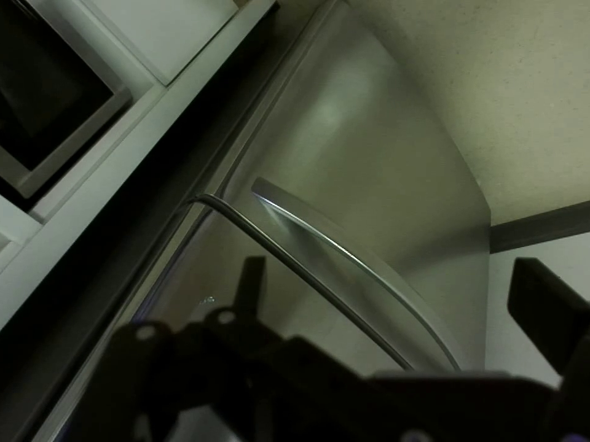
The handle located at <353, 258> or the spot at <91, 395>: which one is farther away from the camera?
the handle located at <353, 258>
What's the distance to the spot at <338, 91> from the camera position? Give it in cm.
75 cm
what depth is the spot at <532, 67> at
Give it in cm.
90 cm
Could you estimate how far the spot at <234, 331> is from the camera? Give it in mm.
110 mm
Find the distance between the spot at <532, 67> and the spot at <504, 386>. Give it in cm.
98 cm
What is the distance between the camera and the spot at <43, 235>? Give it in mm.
498 mm
